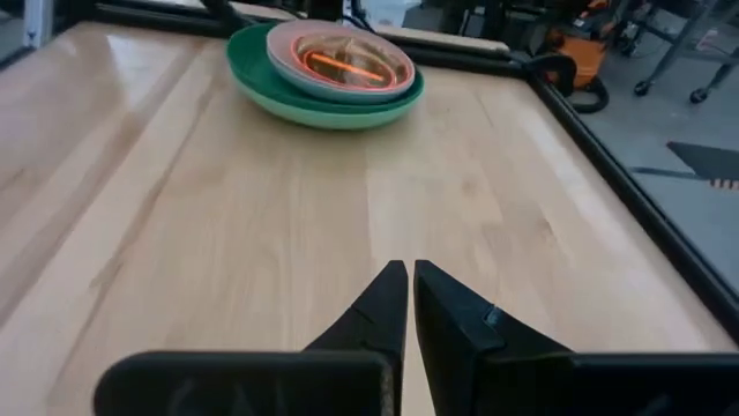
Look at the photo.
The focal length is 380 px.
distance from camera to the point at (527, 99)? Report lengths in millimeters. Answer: It's about 599 mm away.
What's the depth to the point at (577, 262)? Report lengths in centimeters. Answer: The depth is 34.8 cm.
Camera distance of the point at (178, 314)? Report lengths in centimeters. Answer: Somewhere near 25.2 cm.
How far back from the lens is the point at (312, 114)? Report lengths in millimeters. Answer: 395 mm.
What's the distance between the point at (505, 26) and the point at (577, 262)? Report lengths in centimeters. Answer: Close to 285.5 cm.
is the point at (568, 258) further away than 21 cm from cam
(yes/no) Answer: Yes
